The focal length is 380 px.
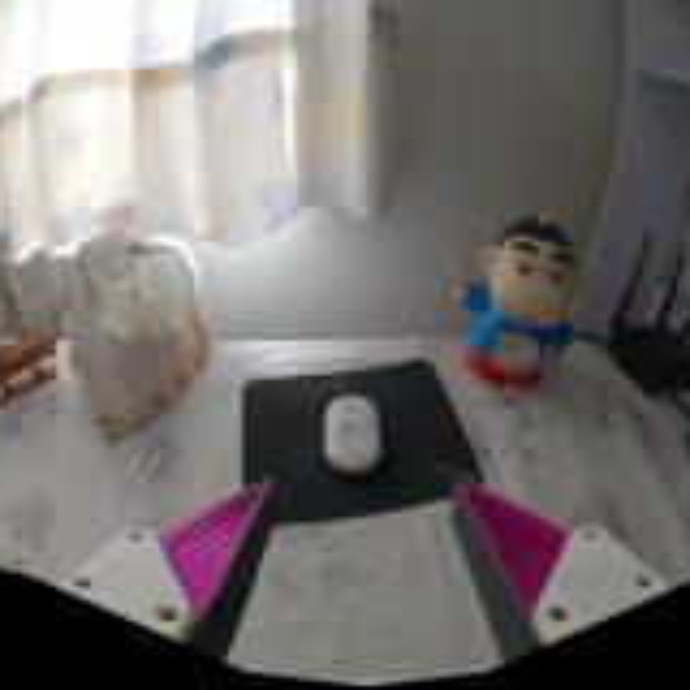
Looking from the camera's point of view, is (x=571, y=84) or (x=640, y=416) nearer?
(x=640, y=416)

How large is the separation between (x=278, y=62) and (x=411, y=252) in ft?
1.447

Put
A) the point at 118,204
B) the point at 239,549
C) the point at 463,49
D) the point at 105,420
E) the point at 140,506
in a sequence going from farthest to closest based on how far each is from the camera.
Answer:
1. the point at 118,204
2. the point at 463,49
3. the point at 105,420
4. the point at 140,506
5. the point at 239,549

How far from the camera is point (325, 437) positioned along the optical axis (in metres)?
0.395

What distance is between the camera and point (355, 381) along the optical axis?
0.484 meters

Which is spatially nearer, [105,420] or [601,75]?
[105,420]

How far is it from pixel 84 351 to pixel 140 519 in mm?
204

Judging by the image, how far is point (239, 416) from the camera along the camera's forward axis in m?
0.436

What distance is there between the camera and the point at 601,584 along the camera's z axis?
0.063 meters

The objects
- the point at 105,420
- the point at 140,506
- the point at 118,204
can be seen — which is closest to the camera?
the point at 140,506

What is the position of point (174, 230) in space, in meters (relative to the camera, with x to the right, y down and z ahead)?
(-0.299, -0.198, 0.590)

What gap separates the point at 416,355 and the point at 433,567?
0.299 metres

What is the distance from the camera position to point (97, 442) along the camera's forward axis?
0.381 metres

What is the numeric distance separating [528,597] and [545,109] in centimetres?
74.9

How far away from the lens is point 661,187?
553 millimetres

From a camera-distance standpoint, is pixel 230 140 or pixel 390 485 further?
pixel 230 140

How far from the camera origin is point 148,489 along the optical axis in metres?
0.344

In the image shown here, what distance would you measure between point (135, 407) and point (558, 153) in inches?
32.05

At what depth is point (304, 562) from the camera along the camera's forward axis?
0.302 meters

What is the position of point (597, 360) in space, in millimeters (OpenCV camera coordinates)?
(422, 26, 532)

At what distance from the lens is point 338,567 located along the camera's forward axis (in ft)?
0.982

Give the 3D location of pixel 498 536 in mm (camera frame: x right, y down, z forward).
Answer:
(49, 63, 104)

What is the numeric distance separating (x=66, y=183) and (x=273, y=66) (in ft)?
1.444
